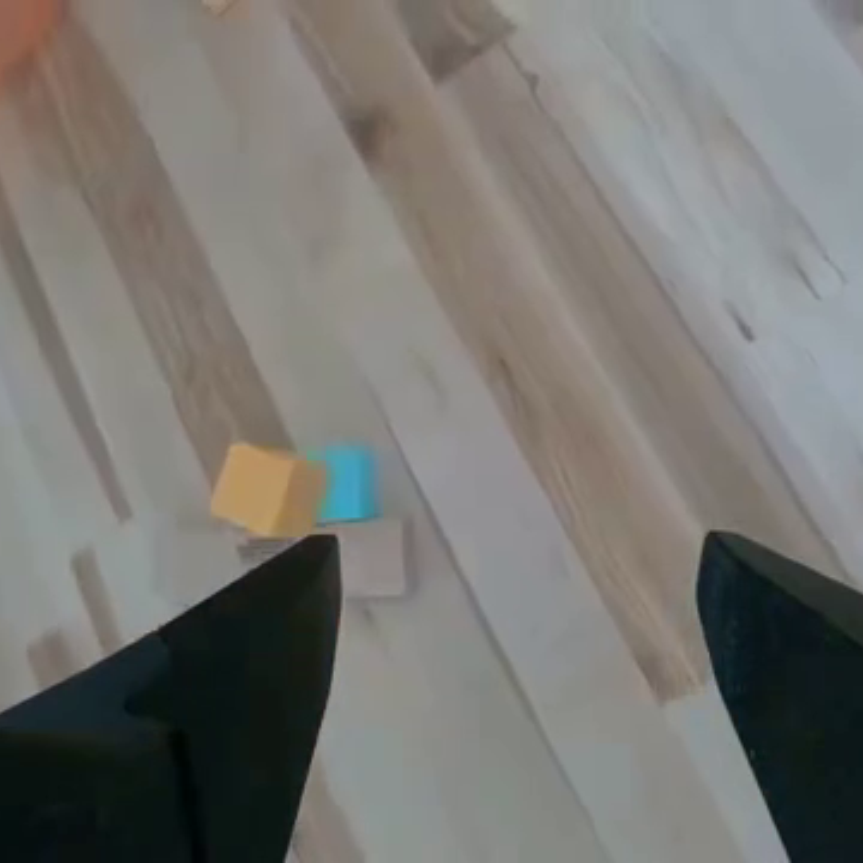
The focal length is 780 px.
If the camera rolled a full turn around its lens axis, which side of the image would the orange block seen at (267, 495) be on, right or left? left
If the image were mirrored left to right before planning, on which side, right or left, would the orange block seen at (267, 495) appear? right
